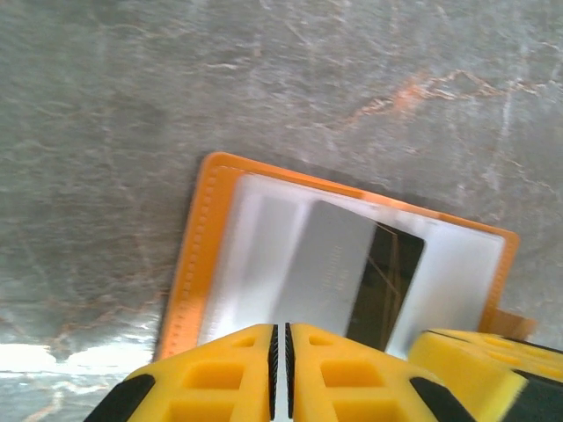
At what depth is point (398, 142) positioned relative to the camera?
13.5cm

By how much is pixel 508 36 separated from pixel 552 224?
109 mm

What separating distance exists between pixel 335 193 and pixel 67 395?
0.338 ft

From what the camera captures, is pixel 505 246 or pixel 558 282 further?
pixel 558 282

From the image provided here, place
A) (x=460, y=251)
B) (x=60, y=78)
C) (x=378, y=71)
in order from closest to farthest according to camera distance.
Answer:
(x=60, y=78) < (x=378, y=71) < (x=460, y=251)

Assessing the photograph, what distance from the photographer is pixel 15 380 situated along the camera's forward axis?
0.306 feet

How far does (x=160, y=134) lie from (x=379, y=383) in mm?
82

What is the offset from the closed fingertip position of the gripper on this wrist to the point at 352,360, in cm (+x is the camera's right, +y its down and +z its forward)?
(1.4, -0.4, -2.3)

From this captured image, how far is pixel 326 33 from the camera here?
113mm

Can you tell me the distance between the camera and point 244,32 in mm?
102

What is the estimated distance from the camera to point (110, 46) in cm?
8.8

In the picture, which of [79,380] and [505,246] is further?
[505,246]

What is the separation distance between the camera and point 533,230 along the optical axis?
0.614 feet

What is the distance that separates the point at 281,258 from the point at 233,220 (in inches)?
0.85

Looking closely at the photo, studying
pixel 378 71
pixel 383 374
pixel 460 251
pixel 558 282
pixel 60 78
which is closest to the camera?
pixel 383 374

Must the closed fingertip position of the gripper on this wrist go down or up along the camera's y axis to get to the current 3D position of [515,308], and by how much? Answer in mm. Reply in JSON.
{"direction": "down", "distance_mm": 20}

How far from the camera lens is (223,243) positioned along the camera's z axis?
4.15 inches

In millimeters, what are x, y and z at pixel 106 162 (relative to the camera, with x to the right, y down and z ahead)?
(-46, -13, 93)

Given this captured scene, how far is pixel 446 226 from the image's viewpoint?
0.491 ft

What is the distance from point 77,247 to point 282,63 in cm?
8.1

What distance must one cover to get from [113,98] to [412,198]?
4.53 inches

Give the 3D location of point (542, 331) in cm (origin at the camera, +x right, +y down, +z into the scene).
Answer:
(16.3, 7.4, 21.1)

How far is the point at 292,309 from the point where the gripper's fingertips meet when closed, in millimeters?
27

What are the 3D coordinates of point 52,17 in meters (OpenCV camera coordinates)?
(-0.054, -0.047, 0.082)

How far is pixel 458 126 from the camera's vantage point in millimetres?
148

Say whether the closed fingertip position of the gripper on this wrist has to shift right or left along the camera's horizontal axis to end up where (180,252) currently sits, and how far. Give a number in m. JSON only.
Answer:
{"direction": "left", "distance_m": 0.031}
